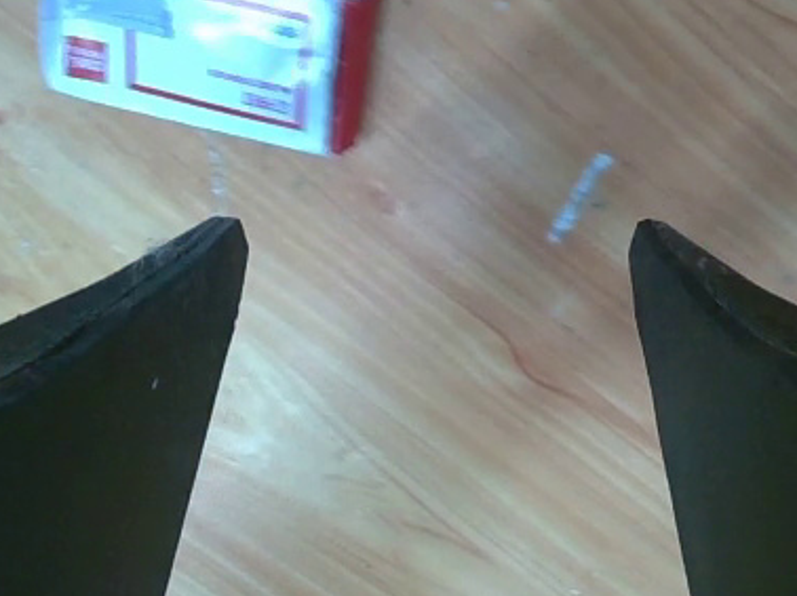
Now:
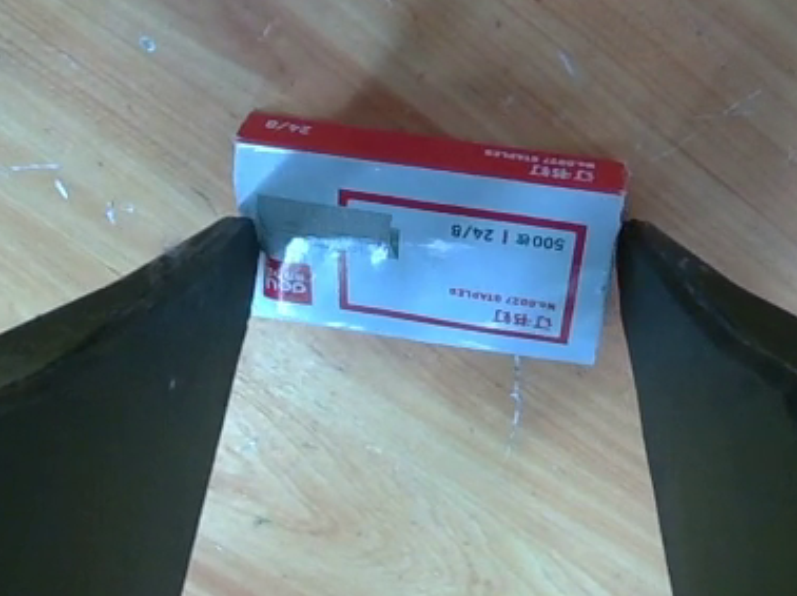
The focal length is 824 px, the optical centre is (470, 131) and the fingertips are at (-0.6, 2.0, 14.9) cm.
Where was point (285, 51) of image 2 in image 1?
out of view
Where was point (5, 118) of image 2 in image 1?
out of view
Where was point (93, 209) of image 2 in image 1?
out of view
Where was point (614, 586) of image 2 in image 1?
[330, 394]
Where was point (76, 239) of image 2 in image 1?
out of view
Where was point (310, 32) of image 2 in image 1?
out of view
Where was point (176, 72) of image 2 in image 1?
out of view
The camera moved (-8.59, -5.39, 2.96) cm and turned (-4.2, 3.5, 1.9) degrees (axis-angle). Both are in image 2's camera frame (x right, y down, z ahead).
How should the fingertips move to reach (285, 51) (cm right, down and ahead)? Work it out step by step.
Same point in image 1: out of view, so can't triangulate
Estimated depth ≈ 14.4 cm
Right of the camera = (x − centre x) × depth / focal length = (285 − 470) × 14.4 / 824 = -3.2 cm
Down from the camera = (y − centre y) × depth / focal length = (51 − 131) × 14.4 / 824 = -1.4 cm
Offset = (right, down, depth) − fingertips = (-3.2, -1.4, 14.4) − (-0.6, 2.0, 14.9) = (-2.6, -3.4, -0.5) cm
Between the fingers? no
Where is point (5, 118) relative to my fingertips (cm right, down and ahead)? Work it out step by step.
Same point in image 1: out of view, so can't triangulate
Estimated depth ≈ 15.8 cm
Right of the camera = (x − centre x) × depth / focal length = (5 − 470) × 15.8 / 824 = -8.9 cm
Down from the camera = (y − centre y) × depth / focal length = (118 − 131) × 15.8 / 824 = -0.2 cm
Offset = (right, down, depth) − fingertips = (-8.9, -0.2, 15.8) − (-0.6, 2.0, 14.9) = (-8.3, -2.2, 0.9) cm
Between the fingers? no
